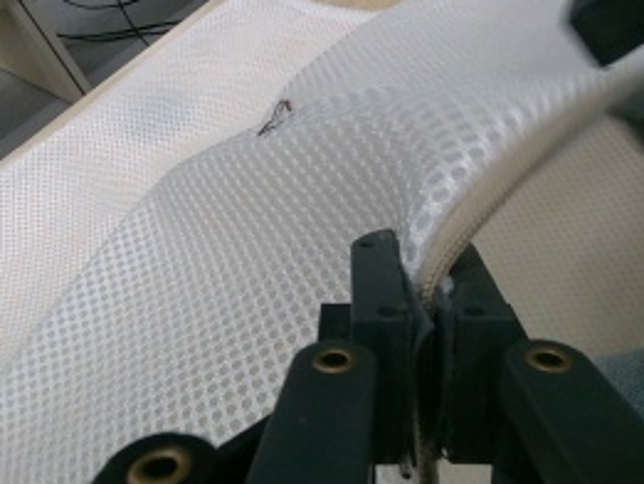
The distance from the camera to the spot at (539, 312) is 226 mm.
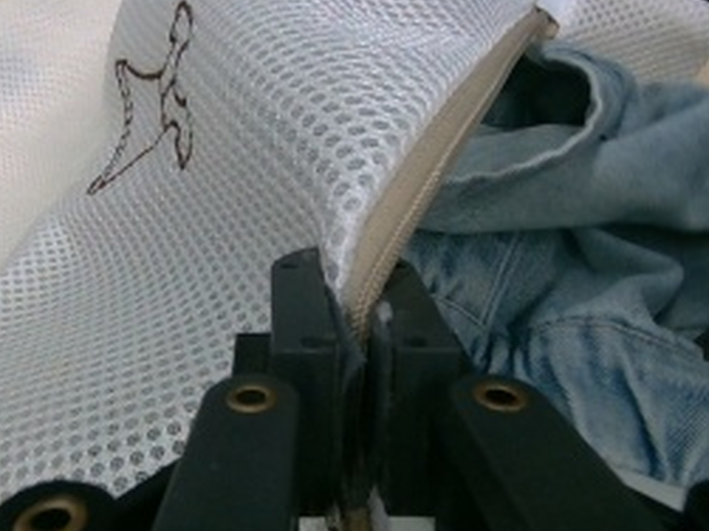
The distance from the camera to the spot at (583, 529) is 52 mm.
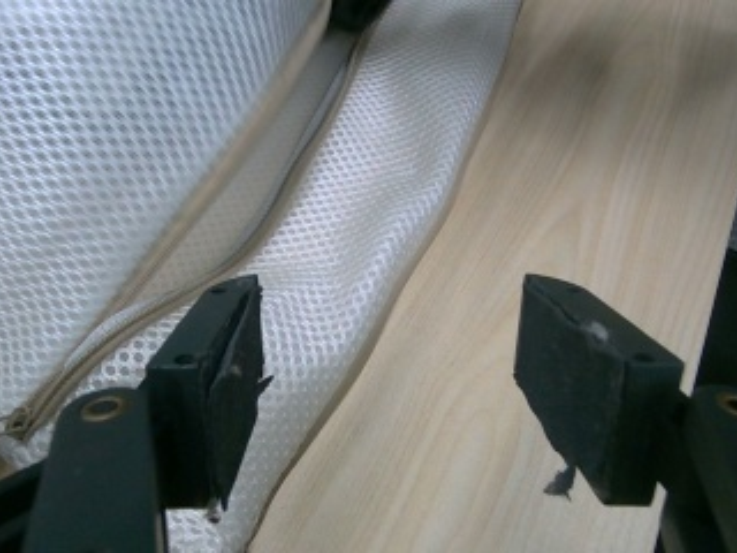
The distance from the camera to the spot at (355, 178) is 207 mm.
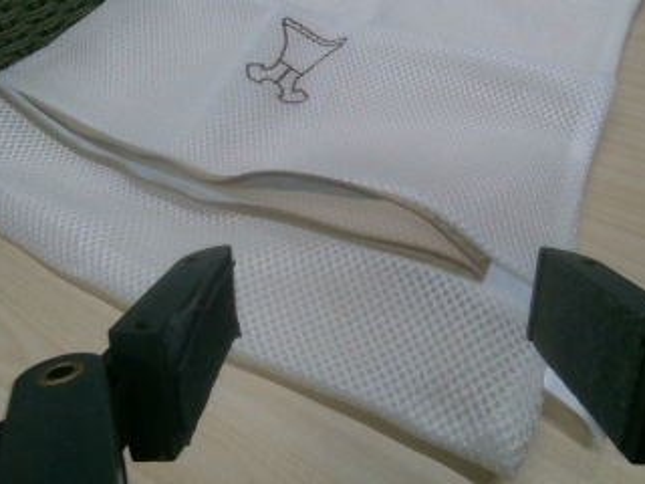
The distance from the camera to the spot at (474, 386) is 161 mm.
